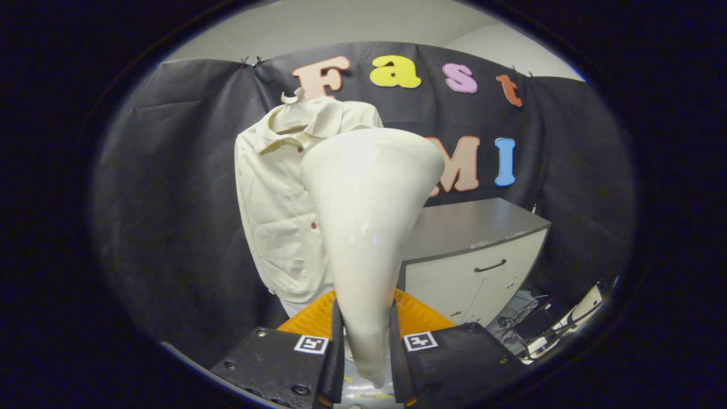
the depth at point <329, 336>?

7.0 cm

For the log: distance between point <513, 192> and point <389, 76>?

83.4 cm

Estimate the real-world distance between point <329, 336> and point <398, 83>.

76.1 cm

Find the distance between point <522, 234> and the camera.

29.9 cm

Which is further off, point <513, 192> or point <389, 76>?

point <513, 192>

Does point <352, 291> appear closer to the camera than point <488, 137> in this picture? (Y/N)

Y

How far from point <352, 291> is point <488, 137>?

83.3 cm

